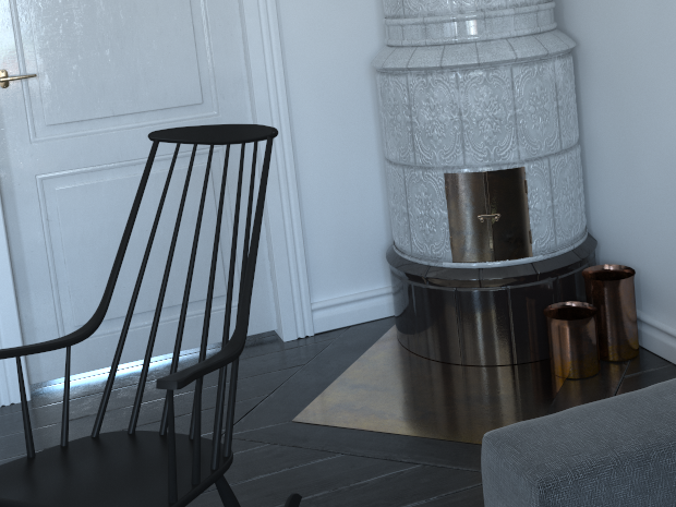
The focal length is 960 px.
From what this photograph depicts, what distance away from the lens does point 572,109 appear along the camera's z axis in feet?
10.8

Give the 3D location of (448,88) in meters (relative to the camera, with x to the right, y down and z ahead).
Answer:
(0.36, -0.54, 3.11)

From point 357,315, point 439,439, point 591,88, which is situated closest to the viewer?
point 439,439

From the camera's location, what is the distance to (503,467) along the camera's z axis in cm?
178

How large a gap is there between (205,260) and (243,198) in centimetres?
27

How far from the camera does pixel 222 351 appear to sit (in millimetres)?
2130

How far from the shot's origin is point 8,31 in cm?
326

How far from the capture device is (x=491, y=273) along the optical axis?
3245mm

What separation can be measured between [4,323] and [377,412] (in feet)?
4.40

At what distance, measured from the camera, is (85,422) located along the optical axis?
3288 millimetres

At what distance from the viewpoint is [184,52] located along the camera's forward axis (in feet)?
11.4

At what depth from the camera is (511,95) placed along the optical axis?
10.2 ft

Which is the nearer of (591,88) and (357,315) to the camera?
(591,88)

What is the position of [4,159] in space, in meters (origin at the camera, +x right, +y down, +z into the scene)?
(-1.16, -0.33, 3.37)

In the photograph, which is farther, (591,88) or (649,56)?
(591,88)

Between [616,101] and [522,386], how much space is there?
98 centimetres

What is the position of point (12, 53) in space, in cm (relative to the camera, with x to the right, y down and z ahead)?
(-113, -69, 329)

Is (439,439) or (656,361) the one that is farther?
(656,361)

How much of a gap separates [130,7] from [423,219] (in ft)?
4.24

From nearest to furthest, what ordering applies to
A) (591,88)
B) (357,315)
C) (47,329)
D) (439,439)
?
(439,439) < (591,88) < (47,329) < (357,315)

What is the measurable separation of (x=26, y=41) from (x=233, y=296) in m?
1.22

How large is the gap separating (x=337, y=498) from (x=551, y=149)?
133 cm

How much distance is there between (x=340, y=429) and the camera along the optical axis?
119 inches
